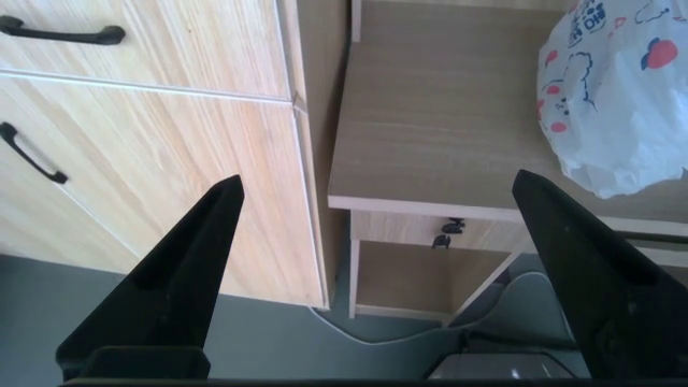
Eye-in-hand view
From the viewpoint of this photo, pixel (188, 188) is 563 millimeters away.
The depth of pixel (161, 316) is 79 millimeters.
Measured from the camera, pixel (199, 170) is 514 millimeters away.
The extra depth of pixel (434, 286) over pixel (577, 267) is 918 millimeters.
